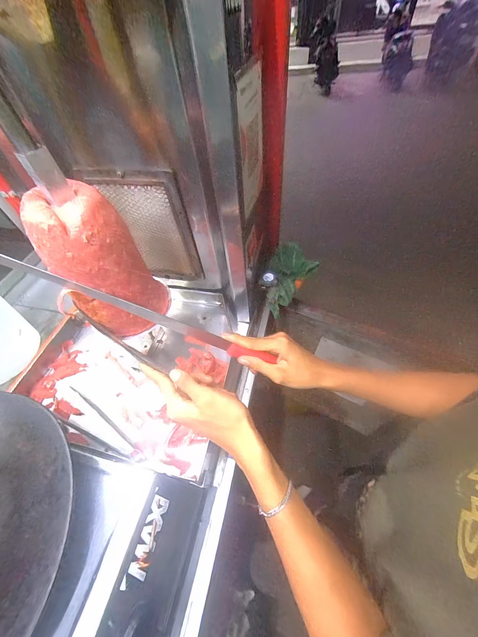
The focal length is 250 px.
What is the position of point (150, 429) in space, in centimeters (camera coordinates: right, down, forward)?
(-14.9, 18.5, 42.1)

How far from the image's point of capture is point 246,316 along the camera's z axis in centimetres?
53.9

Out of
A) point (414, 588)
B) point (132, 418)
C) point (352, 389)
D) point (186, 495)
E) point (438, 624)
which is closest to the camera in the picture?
point (438, 624)

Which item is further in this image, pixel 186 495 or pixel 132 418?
pixel 132 418

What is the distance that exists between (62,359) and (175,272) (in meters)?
0.29

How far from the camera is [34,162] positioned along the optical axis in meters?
0.25

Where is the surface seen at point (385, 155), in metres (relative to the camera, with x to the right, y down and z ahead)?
(0.262, -0.290, 0.449)

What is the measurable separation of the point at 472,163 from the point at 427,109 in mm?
116

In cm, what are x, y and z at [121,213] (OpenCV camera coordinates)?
(-19.6, -17.5, 42.1)

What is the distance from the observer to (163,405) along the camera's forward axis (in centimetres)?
44.2

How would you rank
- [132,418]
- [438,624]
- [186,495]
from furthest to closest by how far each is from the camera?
[132,418], [186,495], [438,624]

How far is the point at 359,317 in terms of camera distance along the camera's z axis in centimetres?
60.5

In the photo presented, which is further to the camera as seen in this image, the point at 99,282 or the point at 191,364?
the point at 191,364

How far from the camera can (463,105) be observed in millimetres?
346

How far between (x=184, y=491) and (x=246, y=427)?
0.473ft

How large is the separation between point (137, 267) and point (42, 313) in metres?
0.49

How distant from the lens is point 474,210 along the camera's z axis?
44.3 centimetres

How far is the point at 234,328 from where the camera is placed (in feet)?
1.78

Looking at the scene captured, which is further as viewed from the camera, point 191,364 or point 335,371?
point 191,364

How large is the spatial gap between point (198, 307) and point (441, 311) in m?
0.52

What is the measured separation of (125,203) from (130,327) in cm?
20.0

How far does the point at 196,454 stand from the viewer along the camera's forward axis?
0.40 meters

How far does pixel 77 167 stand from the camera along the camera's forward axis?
1.257 ft
